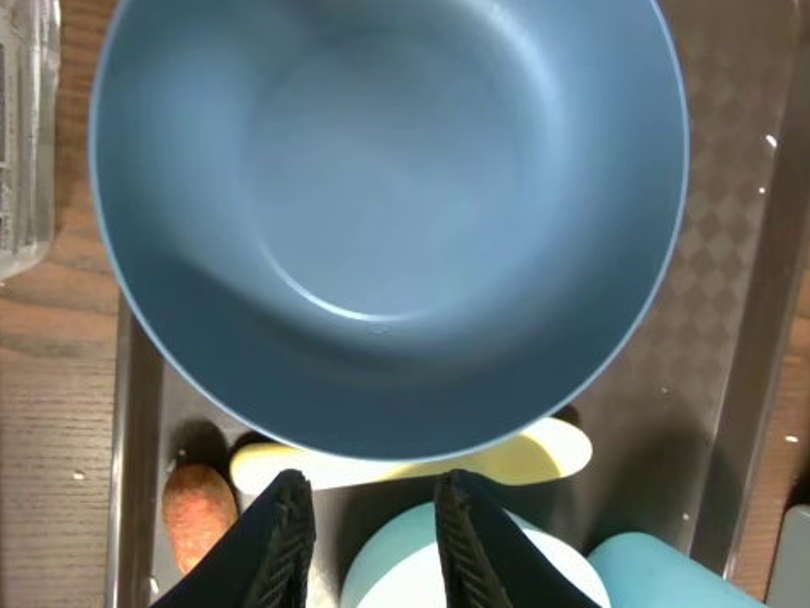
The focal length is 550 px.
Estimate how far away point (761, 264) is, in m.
0.268
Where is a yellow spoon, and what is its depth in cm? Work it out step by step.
Pixel: (544, 454)
Edge pixels: (233, 478), (592, 446)
Size in the image = sqrt((592 - 233)^2 + (478 - 446)^2) = 360 px
True size ≈ 16.0 cm
Distance from the camera = focal length * true size / size in the image = 550 * 16.0 / 360 = 24.4 cm
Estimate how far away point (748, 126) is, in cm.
25.7
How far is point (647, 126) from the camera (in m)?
0.203
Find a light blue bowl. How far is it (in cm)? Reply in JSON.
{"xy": [389, 163], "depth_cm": 22.4}
